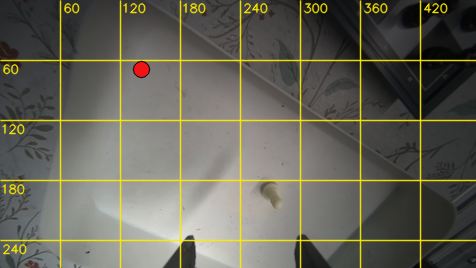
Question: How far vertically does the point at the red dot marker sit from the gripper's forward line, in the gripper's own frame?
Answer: 71mm up

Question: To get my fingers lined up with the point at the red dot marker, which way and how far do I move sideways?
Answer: 73mm to the left

